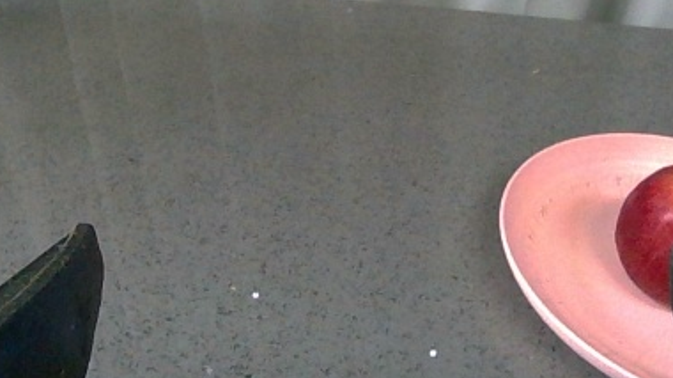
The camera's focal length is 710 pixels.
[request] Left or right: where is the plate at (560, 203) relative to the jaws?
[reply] Right.
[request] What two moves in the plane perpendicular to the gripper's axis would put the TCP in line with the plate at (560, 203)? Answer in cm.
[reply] Right 15.4 cm, down 21.8 cm.
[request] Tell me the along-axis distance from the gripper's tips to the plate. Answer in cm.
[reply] 29.2 cm.
